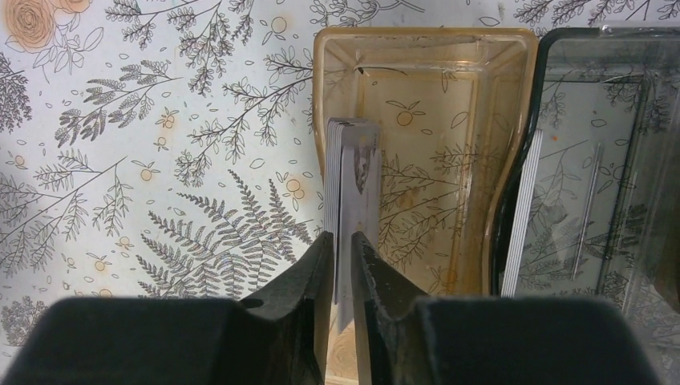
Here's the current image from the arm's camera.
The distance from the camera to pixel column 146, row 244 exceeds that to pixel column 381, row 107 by 5.3 cm.
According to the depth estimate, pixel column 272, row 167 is 21.6 cm from the camera.
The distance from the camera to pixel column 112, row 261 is 25.7 cm.
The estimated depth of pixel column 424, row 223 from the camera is 20.5 cm.
